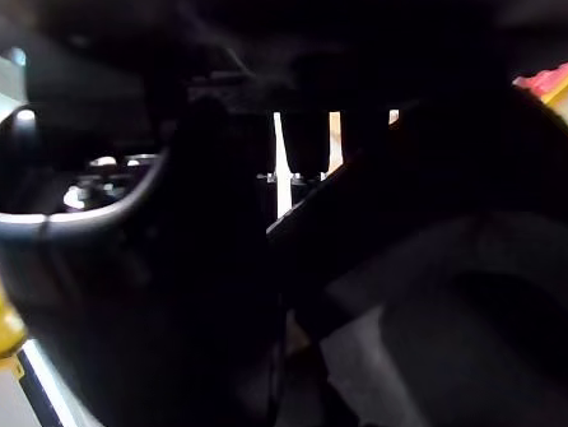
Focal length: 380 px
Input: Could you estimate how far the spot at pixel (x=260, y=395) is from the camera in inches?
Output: roughly 2.9 in
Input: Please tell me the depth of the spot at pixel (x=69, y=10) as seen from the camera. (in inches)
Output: roughly 2.0 in
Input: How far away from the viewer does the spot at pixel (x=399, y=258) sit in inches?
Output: roughly 2.6 in
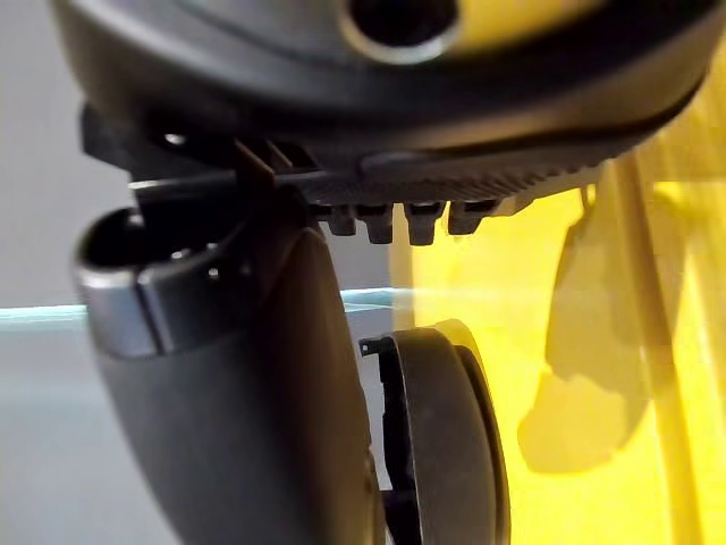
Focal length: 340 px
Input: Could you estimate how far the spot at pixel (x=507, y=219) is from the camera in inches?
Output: roughly 5.7 in
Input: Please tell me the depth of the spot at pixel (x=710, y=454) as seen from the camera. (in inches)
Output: roughly 2.6 in
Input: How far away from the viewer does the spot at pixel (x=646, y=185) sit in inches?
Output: roughly 3.0 in
